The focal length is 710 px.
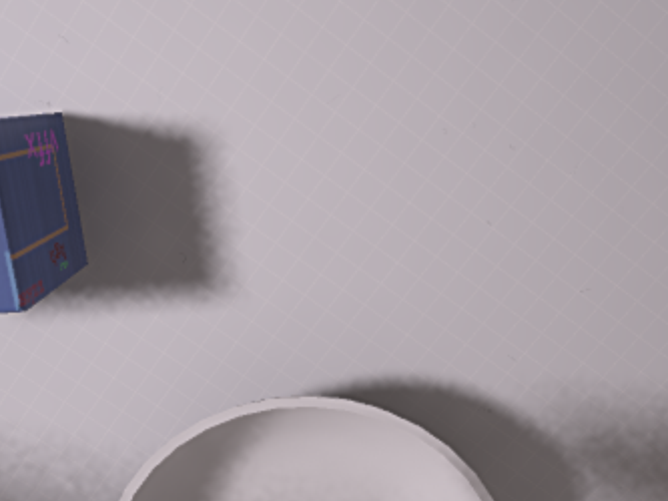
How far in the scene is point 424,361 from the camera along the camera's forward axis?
22.8cm

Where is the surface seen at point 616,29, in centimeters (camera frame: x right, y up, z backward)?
(8.0, 6.3, -20.5)

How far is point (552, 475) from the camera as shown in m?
0.238

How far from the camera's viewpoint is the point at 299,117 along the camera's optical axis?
21.0cm

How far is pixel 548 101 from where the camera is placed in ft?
0.688

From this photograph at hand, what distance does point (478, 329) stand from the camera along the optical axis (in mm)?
226

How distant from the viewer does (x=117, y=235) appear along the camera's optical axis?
0.712ft

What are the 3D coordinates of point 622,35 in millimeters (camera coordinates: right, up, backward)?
(82, 61, -206)

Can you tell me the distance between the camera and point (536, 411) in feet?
0.762

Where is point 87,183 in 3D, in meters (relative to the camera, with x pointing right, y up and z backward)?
(-0.075, 0.020, -0.213)

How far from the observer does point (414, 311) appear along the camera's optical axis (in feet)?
0.735

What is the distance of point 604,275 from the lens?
22.2cm
